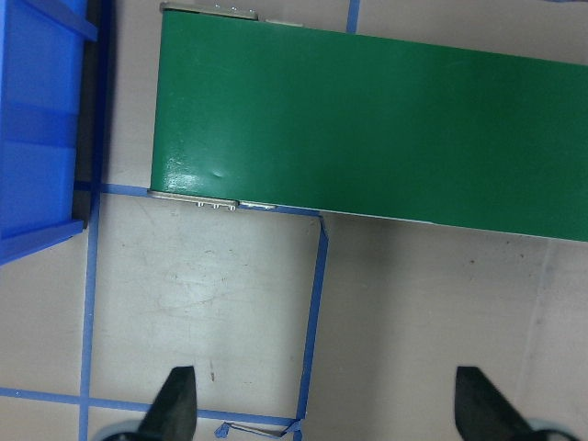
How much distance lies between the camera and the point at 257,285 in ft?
1.493

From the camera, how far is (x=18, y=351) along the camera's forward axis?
46.1cm

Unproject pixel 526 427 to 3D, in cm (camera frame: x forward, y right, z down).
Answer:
(11.2, 6.1, 5.4)

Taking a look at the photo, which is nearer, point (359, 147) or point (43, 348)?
point (359, 147)

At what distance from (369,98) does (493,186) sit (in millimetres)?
133

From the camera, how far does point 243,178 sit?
37.1cm

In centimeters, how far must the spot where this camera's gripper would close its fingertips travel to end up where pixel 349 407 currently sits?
35.3

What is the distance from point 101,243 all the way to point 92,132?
11.3 cm

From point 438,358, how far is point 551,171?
0.228 metres

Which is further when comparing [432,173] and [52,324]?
[52,324]

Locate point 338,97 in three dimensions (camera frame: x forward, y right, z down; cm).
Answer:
(36.3, 3.6, -10.6)

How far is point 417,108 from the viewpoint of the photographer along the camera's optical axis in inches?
14.39

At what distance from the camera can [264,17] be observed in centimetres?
41.8

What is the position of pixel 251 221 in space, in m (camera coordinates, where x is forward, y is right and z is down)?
(0.445, -0.047, 0.000)

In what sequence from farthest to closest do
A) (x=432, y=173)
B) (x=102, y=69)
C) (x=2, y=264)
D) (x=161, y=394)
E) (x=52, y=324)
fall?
1. (x=52, y=324)
2. (x=102, y=69)
3. (x=432, y=173)
4. (x=2, y=264)
5. (x=161, y=394)

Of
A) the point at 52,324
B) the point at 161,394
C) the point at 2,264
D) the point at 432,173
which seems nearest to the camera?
the point at 161,394

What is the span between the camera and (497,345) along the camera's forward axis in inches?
18.49

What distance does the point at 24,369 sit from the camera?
464 millimetres

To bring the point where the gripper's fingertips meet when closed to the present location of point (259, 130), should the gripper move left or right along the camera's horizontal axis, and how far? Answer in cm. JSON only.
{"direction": "left", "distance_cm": 4.4}

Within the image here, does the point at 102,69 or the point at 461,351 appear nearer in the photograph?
the point at 102,69

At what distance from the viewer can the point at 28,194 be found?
0.354m

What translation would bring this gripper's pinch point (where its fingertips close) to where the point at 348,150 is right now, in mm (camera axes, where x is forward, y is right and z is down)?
(209, 33, -120)

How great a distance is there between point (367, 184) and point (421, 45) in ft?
0.407

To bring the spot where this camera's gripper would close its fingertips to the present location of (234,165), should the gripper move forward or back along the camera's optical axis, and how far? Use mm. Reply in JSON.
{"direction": "forward", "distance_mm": 209}

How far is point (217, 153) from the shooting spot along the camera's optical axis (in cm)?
36.8

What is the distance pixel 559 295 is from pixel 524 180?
6.70 inches

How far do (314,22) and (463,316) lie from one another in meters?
0.344
